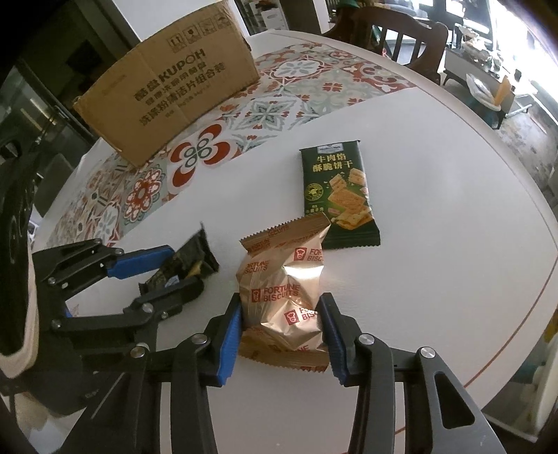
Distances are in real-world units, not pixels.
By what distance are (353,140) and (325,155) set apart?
0.042m

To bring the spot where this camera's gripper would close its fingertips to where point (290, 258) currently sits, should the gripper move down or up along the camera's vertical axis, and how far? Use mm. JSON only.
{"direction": "up", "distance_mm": 28}

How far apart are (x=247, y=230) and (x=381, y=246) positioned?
0.318 ft

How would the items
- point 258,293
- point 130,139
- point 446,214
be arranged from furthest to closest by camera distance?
point 130,139 → point 446,214 → point 258,293

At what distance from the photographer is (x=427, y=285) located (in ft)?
0.367

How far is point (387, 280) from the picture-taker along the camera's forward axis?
0.121 m

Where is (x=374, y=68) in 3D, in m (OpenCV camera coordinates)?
(0.132, -0.246, 0.213)

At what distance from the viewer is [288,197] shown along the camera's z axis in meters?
0.162

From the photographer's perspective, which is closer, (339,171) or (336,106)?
(339,171)

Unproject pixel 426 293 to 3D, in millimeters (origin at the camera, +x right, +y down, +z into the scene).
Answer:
(91, 33, 110)

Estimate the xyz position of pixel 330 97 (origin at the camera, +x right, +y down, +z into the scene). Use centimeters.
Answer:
(5.5, -16.1, 20.0)

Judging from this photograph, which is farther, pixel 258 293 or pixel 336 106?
pixel 336 106

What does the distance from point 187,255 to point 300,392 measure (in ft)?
0.393

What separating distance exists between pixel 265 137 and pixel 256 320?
0.173m

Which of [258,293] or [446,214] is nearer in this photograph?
[258,293]

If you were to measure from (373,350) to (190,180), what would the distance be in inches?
8.45

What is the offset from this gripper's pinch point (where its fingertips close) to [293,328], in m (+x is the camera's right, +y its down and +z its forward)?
(0.004, 0.004, -0.035)

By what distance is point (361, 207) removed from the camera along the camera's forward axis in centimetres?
13.1

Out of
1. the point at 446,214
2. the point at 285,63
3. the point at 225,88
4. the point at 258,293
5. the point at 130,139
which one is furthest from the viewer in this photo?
the point at 285,63

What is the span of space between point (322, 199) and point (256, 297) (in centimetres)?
7.9

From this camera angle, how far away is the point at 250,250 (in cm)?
13.1

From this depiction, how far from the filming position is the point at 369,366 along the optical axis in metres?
0.061

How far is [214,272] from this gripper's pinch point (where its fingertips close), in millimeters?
52

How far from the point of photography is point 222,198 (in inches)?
7.08

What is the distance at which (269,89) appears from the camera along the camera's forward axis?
23.7cm

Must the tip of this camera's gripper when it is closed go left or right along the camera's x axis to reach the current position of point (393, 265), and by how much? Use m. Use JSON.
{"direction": "right", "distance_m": 0.069}

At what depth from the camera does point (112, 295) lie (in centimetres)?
17.9
